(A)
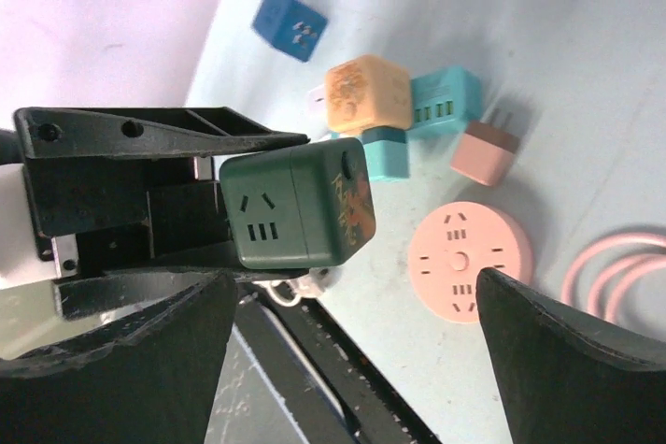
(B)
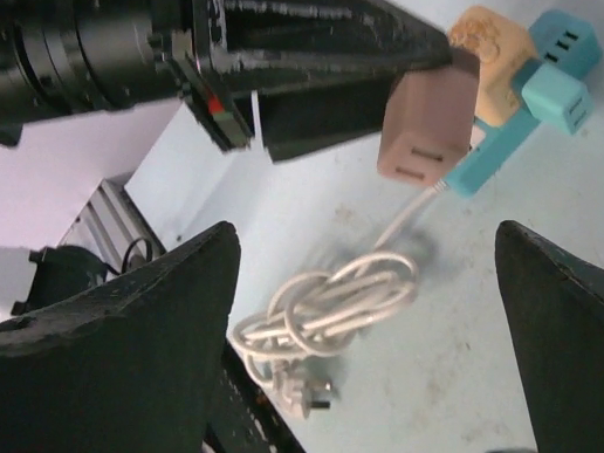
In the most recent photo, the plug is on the right.
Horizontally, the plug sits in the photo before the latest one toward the right.
